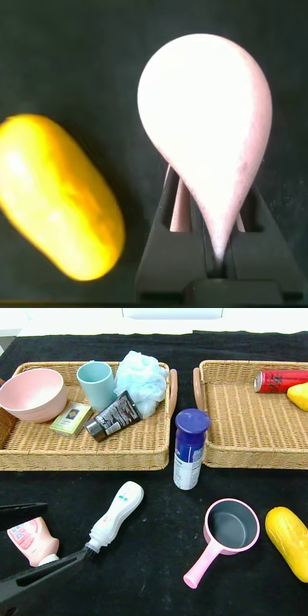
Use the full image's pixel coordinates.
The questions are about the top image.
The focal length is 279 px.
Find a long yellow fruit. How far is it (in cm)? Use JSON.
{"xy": [52, 197], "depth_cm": 15.9}
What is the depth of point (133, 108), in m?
0.18
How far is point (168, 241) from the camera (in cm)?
8.2
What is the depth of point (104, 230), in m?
0.18
